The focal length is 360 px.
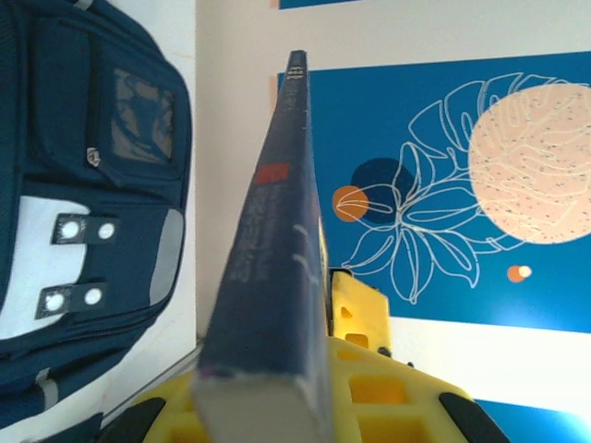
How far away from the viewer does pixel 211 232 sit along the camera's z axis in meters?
0.683

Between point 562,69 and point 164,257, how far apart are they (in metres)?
0.617

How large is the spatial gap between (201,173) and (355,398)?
0.648 metres

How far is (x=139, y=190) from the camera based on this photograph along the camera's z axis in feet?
1.144

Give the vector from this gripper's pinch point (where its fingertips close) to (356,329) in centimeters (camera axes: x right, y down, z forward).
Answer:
(2.6, 1.5, 7.1)

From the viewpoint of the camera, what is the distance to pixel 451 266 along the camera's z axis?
58.6 centimetres

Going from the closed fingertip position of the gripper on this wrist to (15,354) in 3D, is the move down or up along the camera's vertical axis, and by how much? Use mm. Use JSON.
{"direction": "down", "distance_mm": 67}

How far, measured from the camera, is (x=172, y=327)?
1.875ft

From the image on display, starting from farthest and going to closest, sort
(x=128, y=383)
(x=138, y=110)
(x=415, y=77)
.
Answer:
(x=415, y=77) → (x=128, y=383) → (x=138, y=110)

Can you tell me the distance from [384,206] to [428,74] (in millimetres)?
224

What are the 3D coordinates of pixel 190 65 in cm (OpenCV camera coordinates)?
(-17.5, -25.9, 60.0)

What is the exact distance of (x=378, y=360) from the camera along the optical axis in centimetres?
7.6

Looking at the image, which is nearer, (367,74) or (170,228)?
(170,228)

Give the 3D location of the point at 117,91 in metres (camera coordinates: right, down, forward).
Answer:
(-0.156, -0.113, 0.316)

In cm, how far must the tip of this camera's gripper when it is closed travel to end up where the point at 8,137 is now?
24.5

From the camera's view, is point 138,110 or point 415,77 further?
point 415,77

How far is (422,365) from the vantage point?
606 millimetres

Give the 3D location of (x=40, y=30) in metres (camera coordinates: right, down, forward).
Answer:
(-0.176, -0.131, 0.247)

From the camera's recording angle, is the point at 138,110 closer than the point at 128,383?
Yes

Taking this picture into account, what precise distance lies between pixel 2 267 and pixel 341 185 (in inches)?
18.99

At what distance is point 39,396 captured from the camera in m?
0.306

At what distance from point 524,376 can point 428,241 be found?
0.844ft

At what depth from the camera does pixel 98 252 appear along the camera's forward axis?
12.46 inches

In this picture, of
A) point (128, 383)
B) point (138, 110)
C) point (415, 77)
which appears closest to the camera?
point (138, 110)

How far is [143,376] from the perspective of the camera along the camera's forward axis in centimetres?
50.8

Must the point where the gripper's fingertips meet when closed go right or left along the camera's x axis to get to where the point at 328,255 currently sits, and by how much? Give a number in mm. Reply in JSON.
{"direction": "right", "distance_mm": 55}

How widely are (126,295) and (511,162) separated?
564mm
